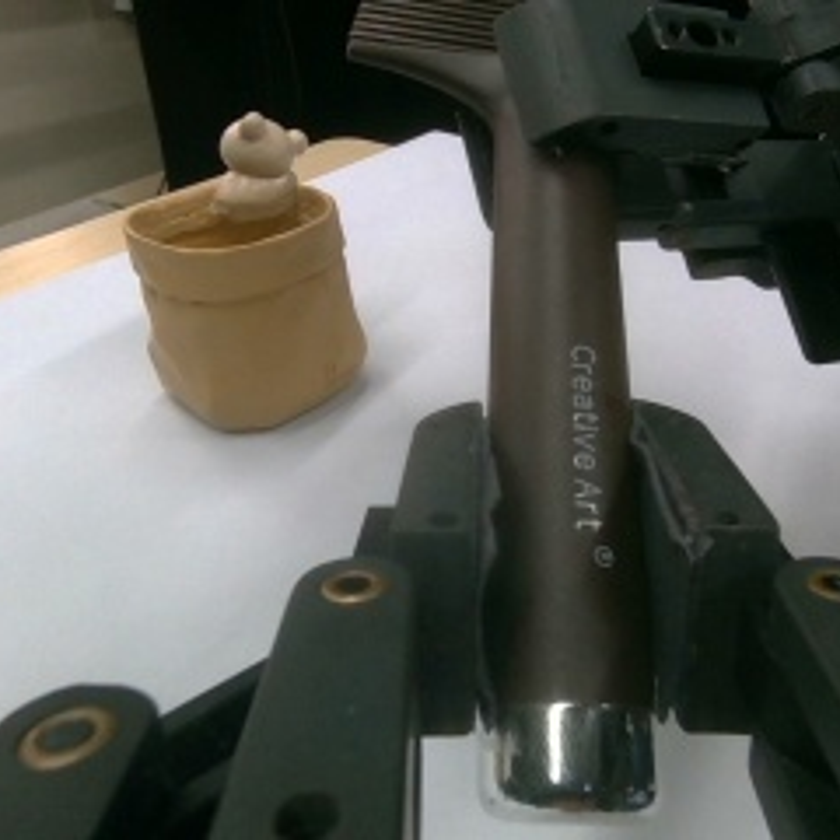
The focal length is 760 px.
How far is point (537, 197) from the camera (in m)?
0.12
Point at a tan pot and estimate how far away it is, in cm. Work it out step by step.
Pixel: (246, 285)
Edges: (151, 323), (347, 282)
Size in pixels = √((347 − 151)² + (323 − 282)²) = 200 px
True size ≈ 7.2 cm
Distance = focal length × true size ÷ size in pixels = 760 × 7.2 ÷ 200 = 27.4 cm
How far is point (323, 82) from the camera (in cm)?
121.0
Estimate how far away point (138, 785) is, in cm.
5.5
